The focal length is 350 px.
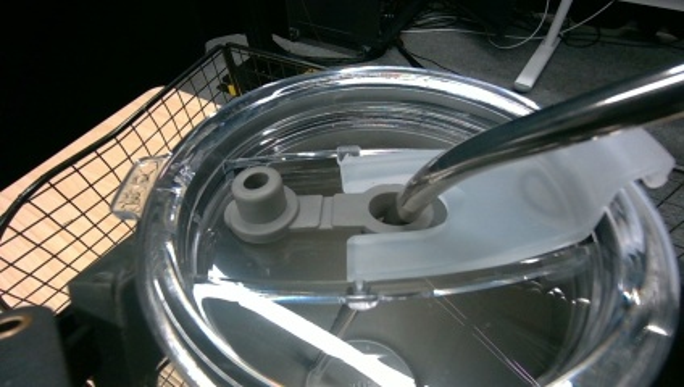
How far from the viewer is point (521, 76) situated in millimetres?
1343

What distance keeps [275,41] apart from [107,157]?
48.79 inches

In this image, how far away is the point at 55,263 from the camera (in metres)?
0.329

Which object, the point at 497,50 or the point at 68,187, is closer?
the point at 68,187

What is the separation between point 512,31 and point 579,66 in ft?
1.114

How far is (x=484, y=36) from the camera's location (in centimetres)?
157.3

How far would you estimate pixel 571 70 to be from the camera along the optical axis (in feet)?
4.570

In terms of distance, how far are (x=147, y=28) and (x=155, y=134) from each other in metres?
0.997

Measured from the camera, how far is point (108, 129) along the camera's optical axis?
0.452 metres

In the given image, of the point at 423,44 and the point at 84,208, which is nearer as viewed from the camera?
the point at 84,208

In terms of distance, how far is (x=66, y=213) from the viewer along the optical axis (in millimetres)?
366

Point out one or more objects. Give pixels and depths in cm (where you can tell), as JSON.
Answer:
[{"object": "basket wall", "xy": [73, 218], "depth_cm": 36.2}, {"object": "clear lid", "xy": [404, 242]}, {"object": "metal straw", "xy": [547, 121]}]

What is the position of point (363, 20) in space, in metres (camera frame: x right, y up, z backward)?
(0.090, 0.696, -1.405)

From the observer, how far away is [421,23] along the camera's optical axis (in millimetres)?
1671

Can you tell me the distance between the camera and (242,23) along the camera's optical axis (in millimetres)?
1435

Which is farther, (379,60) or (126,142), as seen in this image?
(379,60)

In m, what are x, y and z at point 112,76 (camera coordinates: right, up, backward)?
(-0.751, 0.382, -1.141)

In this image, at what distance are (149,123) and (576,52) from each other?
1669 mm
